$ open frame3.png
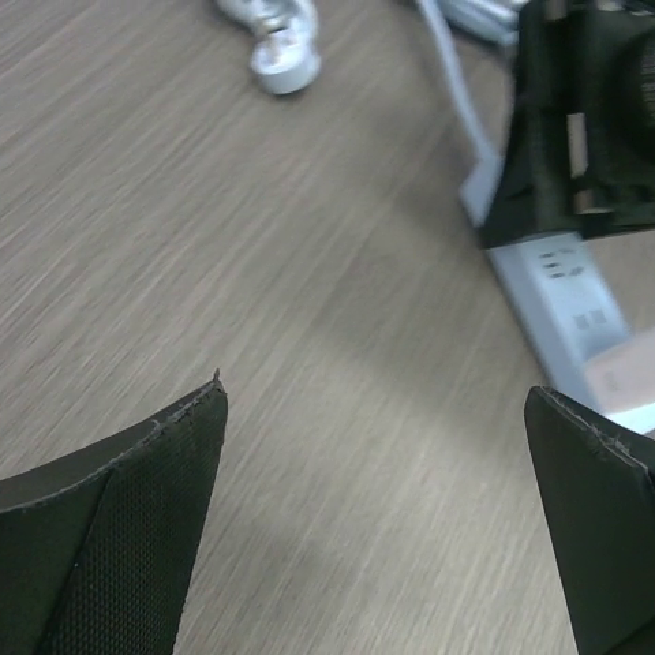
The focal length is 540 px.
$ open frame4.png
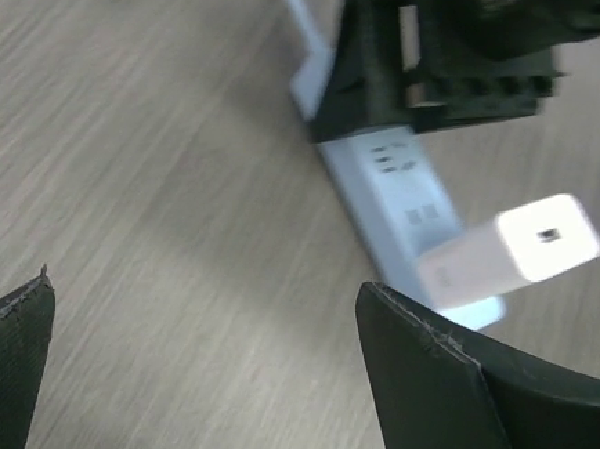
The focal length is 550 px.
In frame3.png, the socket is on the right.
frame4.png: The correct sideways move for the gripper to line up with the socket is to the right.
